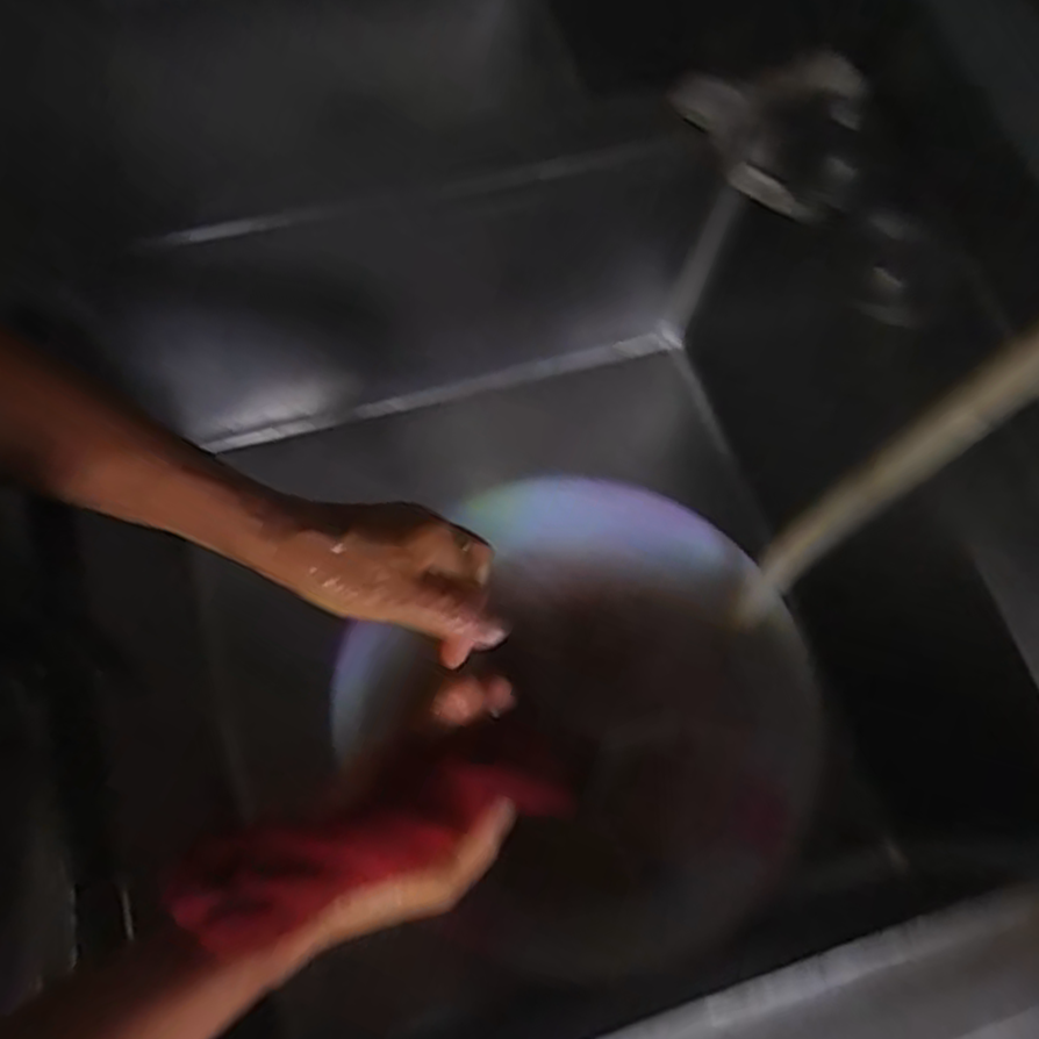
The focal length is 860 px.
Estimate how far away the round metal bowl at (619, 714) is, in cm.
63.8
